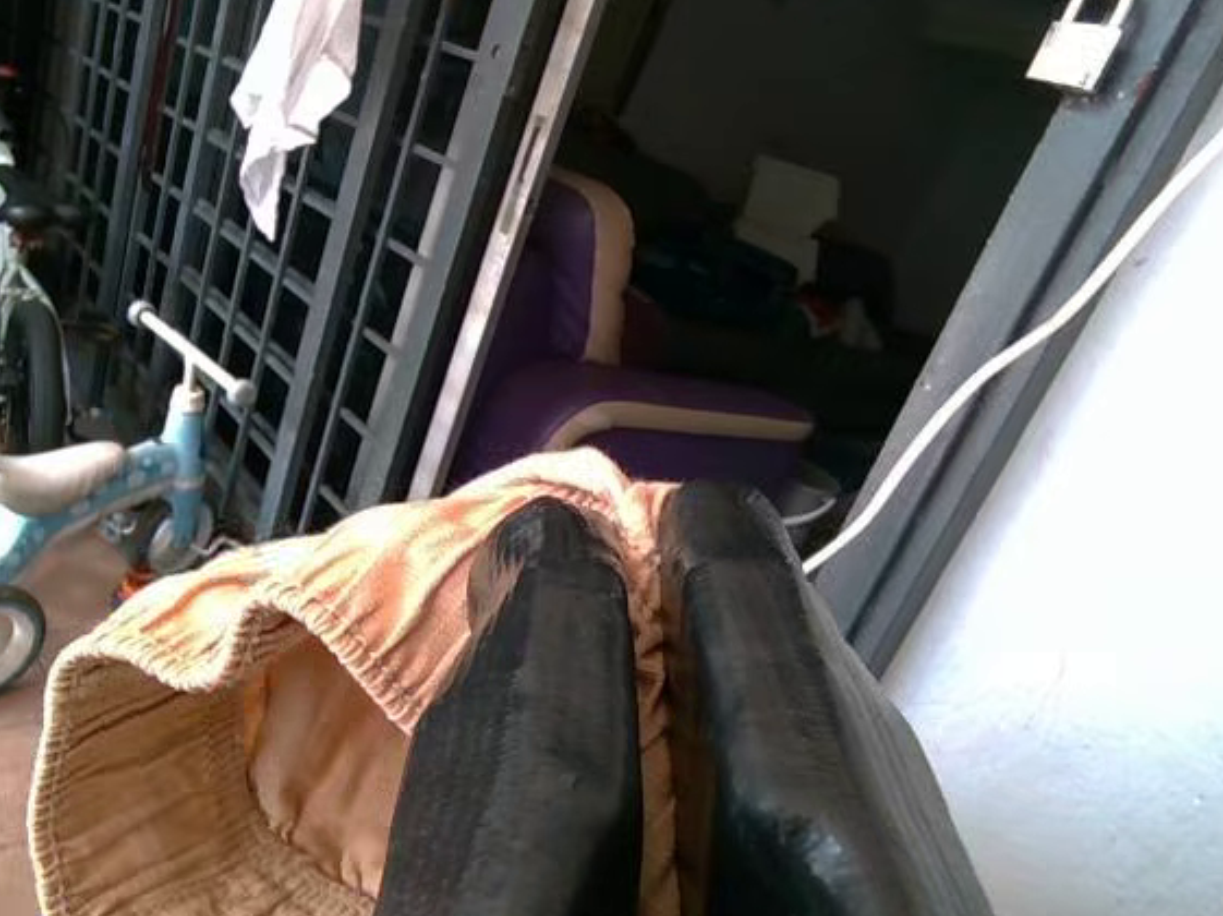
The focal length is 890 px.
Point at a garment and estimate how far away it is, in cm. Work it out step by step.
Location: (299, 73)
Edges: (244, 66), (336, 105)
Size in pixels = √((336 - 244)² + (105 - 66)²) = 100 px
Real size ≈ 13.7 cm
Depth = focal length × real size / size in pixels = 890 × 13.7 / 100 = 121.9 cm
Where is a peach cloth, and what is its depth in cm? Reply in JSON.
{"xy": [232, 722], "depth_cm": 12.6}
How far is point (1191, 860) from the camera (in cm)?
66.9
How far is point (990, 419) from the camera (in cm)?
70.6
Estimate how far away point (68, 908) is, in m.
0.11
